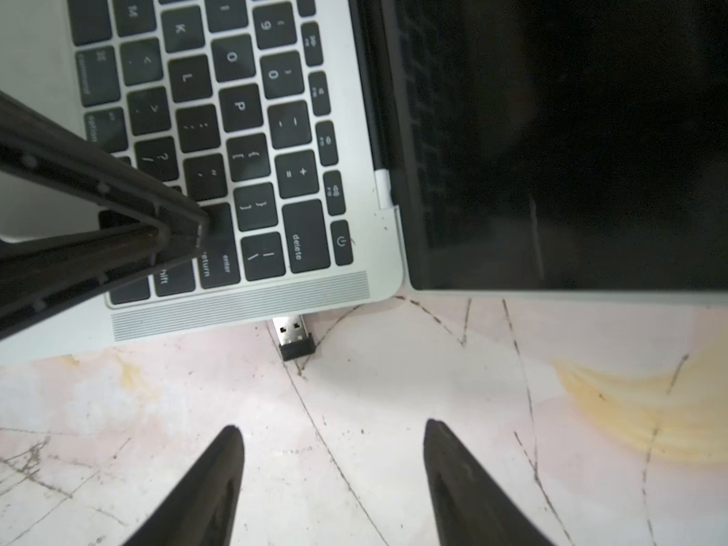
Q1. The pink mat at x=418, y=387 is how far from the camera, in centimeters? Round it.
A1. 14 cm.

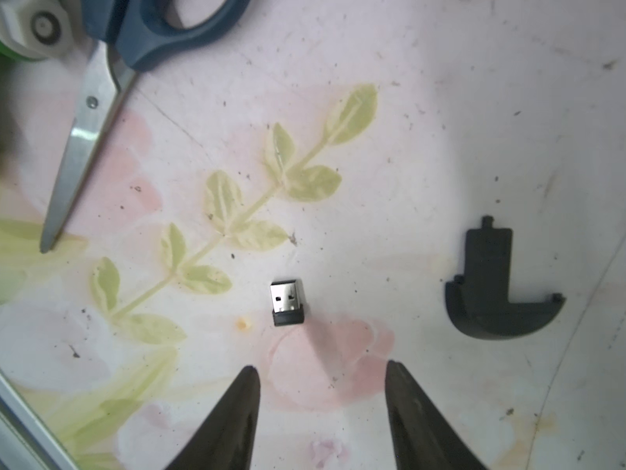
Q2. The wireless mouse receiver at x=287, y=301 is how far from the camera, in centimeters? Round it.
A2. 12 cm.

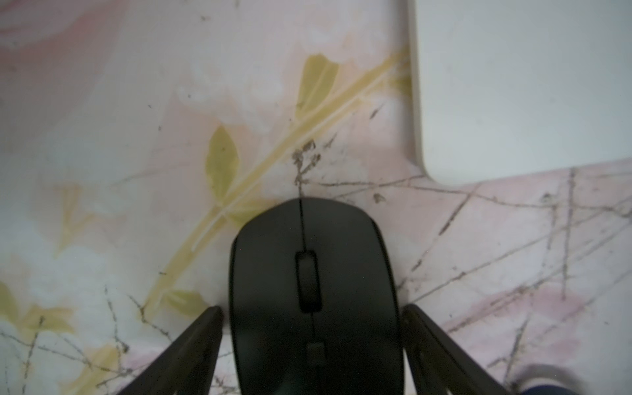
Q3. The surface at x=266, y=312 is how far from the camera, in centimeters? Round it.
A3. 8 cm.

